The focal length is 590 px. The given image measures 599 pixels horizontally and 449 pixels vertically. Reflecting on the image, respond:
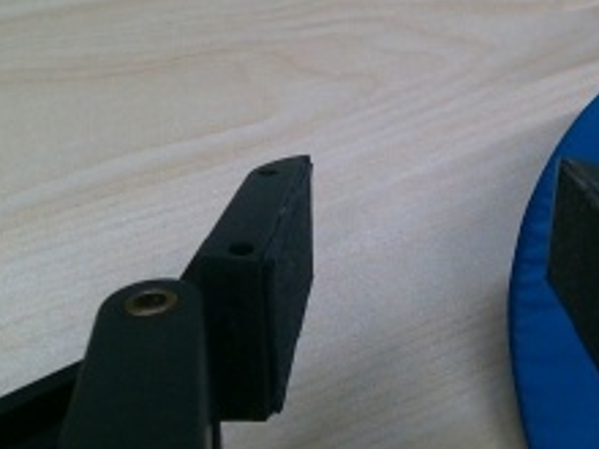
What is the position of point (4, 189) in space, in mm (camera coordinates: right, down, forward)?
(-71, -9, 158)

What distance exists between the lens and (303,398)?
12.9 centimetres

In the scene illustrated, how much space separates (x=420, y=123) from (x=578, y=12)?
0.250 feet

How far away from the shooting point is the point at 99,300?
0.467ft

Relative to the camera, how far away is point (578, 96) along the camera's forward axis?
167 millimetres

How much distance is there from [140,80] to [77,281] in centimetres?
6.1

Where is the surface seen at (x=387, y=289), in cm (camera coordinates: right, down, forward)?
(2.2, 1.6, 14.0)

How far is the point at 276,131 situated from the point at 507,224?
6.7 centimetres

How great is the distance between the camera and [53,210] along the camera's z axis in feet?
0.51

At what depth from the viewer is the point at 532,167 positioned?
0.511 feet

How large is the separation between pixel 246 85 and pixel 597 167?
0.346 feet

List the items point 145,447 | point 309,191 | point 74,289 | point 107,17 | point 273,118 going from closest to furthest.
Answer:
point 145,447, point 309,191, point 74,289, point 273,118, point 107,17

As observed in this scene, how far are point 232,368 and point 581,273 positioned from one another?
0.186ft

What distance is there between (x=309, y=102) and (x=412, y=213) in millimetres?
45

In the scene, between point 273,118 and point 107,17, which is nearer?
point 273,118

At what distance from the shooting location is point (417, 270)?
0.14 m

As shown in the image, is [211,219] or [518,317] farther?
[211,219]

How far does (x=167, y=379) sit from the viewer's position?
0.06 meters

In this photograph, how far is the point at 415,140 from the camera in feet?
0.53

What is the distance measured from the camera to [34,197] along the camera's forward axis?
15.6 cm

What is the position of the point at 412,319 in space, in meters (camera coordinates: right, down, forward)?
(0.027, 0.022, 0.136)

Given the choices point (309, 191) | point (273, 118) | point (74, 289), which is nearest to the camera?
point (309, 191)
